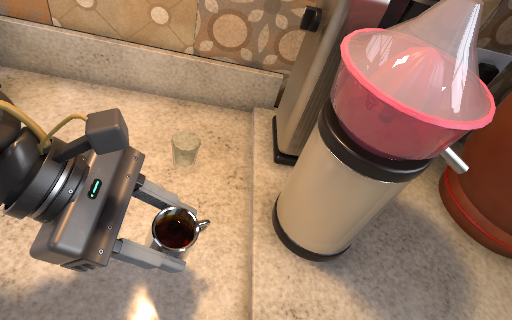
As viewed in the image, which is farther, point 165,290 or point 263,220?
point 263,220

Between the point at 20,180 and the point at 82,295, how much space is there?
0.222 m

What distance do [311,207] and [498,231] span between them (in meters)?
0.373

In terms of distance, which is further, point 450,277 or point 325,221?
point 450,277

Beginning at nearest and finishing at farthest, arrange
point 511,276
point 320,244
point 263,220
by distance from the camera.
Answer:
point 320,244, point 263,220, point 511,276

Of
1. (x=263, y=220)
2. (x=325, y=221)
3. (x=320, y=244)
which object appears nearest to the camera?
(x=325, y=221)

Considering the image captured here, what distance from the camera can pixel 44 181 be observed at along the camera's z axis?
24.0cm

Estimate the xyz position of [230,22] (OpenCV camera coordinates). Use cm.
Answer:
(-4.4, -23.5, 55.9)

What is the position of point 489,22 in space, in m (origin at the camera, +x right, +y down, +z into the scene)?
(0.398, -0.235, 0.558)

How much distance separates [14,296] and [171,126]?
343mm

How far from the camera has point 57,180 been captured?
25.0 centimetres

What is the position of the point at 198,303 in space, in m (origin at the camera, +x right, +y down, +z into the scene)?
(-0.074, 0.184, 0.420)

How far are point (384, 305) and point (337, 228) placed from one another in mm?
151

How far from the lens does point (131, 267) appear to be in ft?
1.409

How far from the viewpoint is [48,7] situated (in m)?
0.542

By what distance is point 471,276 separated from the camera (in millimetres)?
525

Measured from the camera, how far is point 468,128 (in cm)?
26.6

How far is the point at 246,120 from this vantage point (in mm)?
672

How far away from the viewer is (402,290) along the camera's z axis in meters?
0.480

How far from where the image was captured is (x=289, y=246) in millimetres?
471

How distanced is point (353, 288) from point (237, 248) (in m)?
0.174

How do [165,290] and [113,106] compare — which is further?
[113,106]

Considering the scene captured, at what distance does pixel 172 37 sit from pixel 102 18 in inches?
4.62
